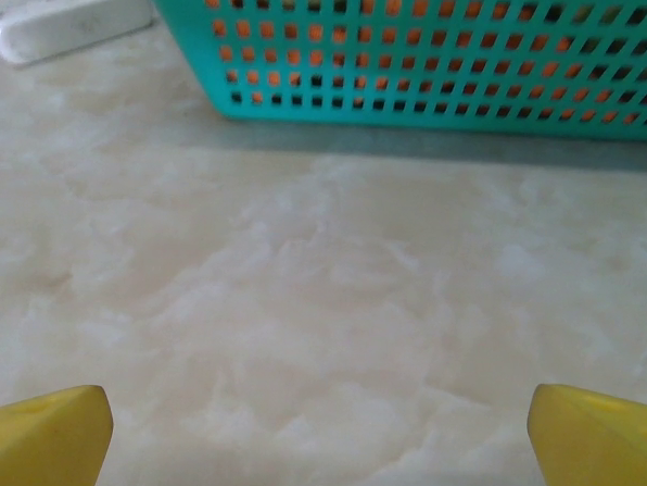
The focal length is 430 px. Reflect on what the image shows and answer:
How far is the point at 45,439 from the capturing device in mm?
72

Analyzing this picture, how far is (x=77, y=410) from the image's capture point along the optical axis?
8.1 centimetres

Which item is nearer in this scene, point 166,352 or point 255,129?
point 166,352

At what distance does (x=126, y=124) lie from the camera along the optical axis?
241mm

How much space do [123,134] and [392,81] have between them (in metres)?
0.148

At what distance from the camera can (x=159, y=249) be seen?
0.607ft

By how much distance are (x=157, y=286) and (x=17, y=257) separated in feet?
0.218

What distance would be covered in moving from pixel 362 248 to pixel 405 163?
0.061 metres

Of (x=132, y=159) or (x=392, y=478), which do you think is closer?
(x=392, y=478)

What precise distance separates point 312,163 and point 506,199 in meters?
0.097

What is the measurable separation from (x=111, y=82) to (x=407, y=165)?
0.194 meters

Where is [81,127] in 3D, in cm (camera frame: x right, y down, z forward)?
(-13.7, -6.5, 23.9)

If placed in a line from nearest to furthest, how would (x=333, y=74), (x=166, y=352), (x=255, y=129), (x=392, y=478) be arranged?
(x=392, y=478) → (x=166, y=352) → (x=333, y=74) → (x=255, y=129)

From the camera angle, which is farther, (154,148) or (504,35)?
(154,148)

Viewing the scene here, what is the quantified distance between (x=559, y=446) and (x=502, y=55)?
16.2cm

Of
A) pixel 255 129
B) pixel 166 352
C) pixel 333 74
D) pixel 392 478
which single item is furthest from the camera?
pixel 255 129

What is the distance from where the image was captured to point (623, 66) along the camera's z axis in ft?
0.630

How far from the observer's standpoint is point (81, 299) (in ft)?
0.554

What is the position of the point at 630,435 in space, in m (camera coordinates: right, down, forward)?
(0.049, 0.031, 0.068)

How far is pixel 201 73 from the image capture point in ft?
0.688

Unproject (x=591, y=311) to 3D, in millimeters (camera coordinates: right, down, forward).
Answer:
(105, 27, 167)

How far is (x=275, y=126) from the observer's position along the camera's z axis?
0.240 metres

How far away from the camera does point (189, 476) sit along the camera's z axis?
0.129m
